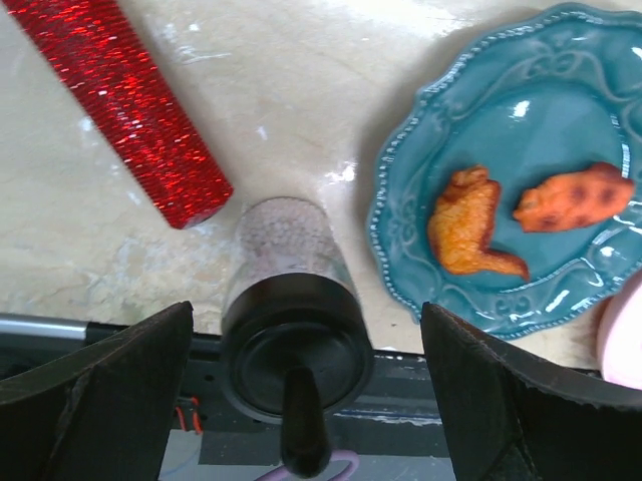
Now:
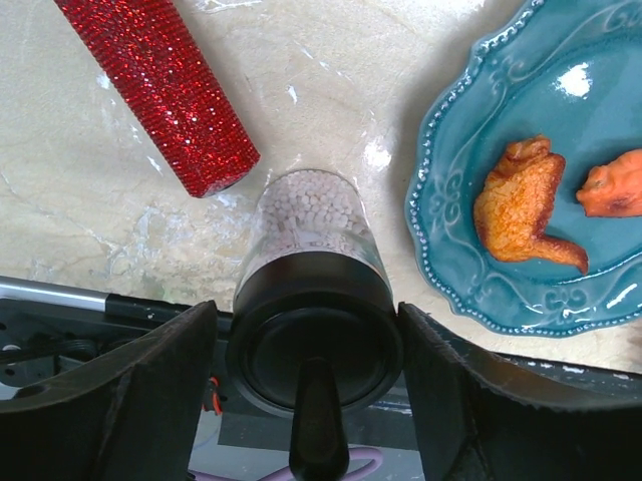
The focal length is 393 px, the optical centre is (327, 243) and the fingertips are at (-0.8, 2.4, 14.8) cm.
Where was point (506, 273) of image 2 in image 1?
[459, 284]
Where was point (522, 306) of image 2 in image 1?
[474, 313]
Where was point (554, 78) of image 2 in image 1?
[488, 115]
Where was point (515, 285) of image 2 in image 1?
[467, 294]
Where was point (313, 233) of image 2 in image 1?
[288, 257]
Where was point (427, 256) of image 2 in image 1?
[389, 272]
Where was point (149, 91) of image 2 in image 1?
[131, 132]
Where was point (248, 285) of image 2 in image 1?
[234, 306]
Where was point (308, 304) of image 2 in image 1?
[289, 319]
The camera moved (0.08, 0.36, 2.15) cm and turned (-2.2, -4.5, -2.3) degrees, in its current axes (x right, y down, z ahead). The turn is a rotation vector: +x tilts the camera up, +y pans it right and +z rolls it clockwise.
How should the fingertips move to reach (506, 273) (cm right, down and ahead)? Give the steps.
Same point in image 1: (459, 284)
Lens distortion: small
Without the rotation = (459, 284) rotated by (2.2, 4.5, 2.3) degrees = (492, 276)
Shift in x = 492 − 506 = -14 px
Pixels from centre = 492 − 327 = 165 px
Depth = (focal length × move right − pixels from centre × move ahead) ÷ shift = (393 × 0.08 − 165 × 2.15) ÷ (-14) = (31.44 − 354.75) ÷ (-14) = -323.31 ÷ (-14) = 23.1 cm
Right of the camera = (x − centre x) × depth ÷ focal length = (506 − 327) × 23.1 ÷ 393 = 10.5 cm
Down from the camera = (y − centre y) × depth ÷ focal length = (273 − 243) × 23.1 ÷ 393 = 1.8 cm
From the fingertips = (right, down, depth) − fingertips = (10.5, 1.8, 23.1) − (-0.8, 2.4, 14.8) = (11.3, -0.6, 8.3) cm
Is that point where the fingertips would close? no
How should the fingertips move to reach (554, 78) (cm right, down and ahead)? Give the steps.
Same point in image 1: (488, 115)
Lens distortion: small
Without the rotation = (488, 115) rotated by (2.2, 4.5, 2.3) degrees = (533, 101)
Shift in y = 101 − 78 = 23 px
Pixels from centre = 101 − 243 = -142 px
Depth = (focal length × move down − pixels from centre × move ahead) ÷ shift = (393 × 0.36 − (-142) × 2.15) ÷ 23 = (141.48 − (-305.3)) ÷ 23 = 446.78 ÷ 23 = 19.4 cm
Right of the camera ≈ 11.4 cm
Down from the camera ≈ -8.3 cm
From the fingertips = (right, down, depth) − fingertips = (11.4, -8.3, 19.4) − (-0.8, 2.4, 14.8) = (12.2, -10.7, 4.6) cm
Is that point where the fingertips would close? no
